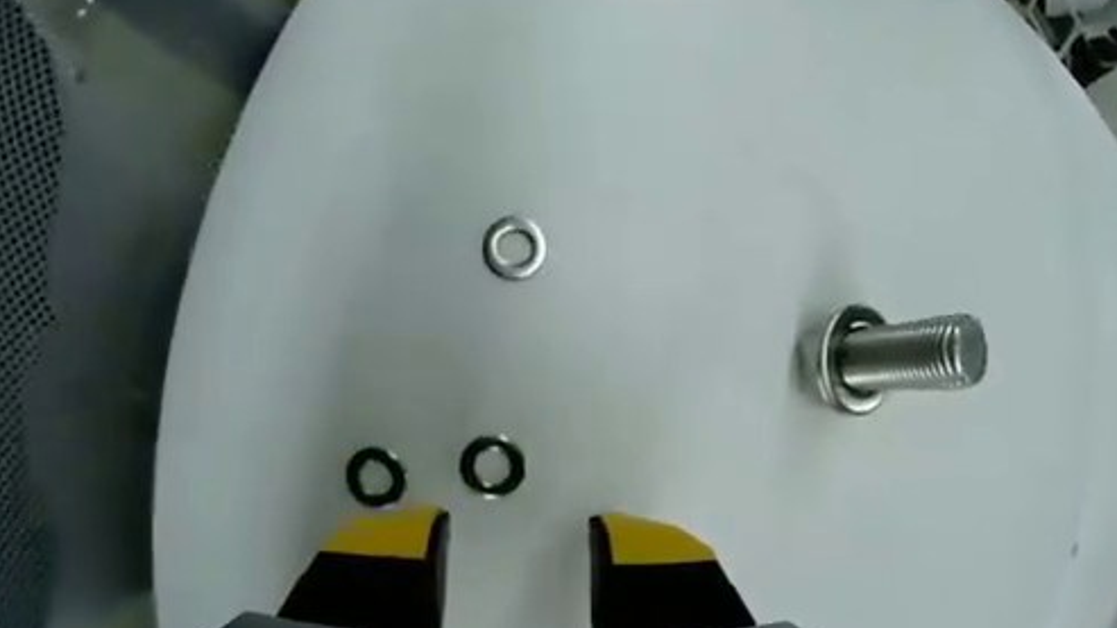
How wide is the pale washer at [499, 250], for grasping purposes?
1.9 cm.
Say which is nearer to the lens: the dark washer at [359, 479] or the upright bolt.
The upright bolt.
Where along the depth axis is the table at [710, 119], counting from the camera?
15.2 cm.
